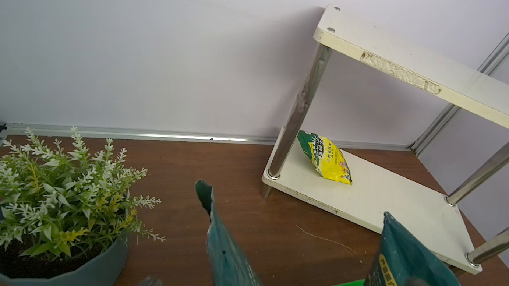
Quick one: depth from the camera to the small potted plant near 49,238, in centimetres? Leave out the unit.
22.4

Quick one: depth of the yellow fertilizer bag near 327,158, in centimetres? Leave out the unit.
55.2

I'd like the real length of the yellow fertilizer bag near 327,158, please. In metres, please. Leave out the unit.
0.132

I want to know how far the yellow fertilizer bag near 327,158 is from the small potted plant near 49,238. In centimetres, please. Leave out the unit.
45.6

